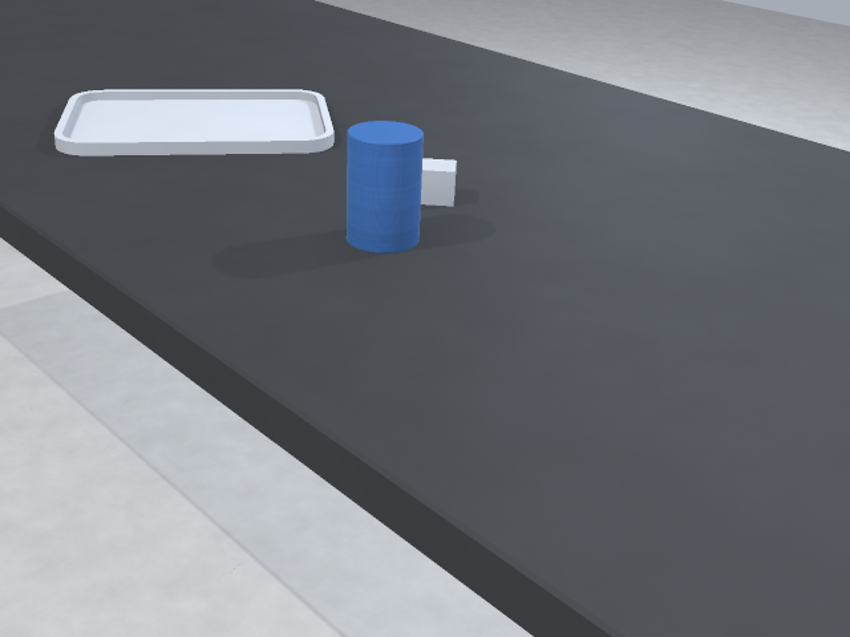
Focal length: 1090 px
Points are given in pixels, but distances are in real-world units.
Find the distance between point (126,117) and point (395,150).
35.2 centimetres.

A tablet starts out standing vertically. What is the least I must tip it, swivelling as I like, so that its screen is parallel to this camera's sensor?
27°.

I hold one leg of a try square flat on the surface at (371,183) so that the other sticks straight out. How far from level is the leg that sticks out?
0°.

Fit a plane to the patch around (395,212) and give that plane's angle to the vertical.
0°.

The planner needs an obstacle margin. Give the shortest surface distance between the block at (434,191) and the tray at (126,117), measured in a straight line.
11.5 centimetres.

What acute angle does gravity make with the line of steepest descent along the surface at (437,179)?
0°.

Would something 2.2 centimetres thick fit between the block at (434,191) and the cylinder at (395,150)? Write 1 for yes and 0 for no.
1

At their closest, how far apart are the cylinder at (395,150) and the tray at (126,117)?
15.8 centimetres.

